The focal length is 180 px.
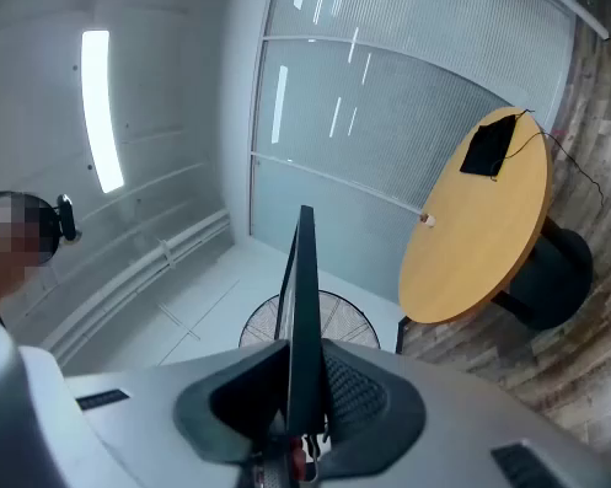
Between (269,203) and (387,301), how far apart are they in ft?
6.046

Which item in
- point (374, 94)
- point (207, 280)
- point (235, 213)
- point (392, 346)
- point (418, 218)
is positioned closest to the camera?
point (374, 94)

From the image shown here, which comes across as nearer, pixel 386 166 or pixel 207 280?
pixel 386 166

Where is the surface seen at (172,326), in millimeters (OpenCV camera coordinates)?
(-1389, 864, 1596)

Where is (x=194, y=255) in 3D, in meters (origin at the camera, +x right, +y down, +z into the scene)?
(-1.559, 0.154, 2.381)

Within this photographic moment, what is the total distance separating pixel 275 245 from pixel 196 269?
111.0 centimetres

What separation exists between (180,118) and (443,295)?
300.6 centimetres

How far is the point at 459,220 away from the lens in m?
0.627

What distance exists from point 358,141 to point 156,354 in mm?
2684

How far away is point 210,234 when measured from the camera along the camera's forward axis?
2218 mm

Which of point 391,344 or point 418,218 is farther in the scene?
point 391,344

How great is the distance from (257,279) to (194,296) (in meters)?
0.777

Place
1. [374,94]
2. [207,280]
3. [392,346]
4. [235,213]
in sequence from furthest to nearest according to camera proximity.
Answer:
[235,213] > [207,280] > [392,346] > [374,94]

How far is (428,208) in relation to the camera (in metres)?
1.073

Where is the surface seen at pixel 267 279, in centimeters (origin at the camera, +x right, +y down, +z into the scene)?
(-46.9, 44.1, 223.8)

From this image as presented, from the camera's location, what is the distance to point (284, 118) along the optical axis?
1.515m

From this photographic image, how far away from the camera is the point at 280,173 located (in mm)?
1836

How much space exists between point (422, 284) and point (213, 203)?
2.625m

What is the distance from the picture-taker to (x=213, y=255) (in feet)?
8.017

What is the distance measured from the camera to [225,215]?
2414 mm

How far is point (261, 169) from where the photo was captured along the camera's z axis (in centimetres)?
189.9

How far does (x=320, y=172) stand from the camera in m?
1.660

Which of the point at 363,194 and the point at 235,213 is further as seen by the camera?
the point at 235,213
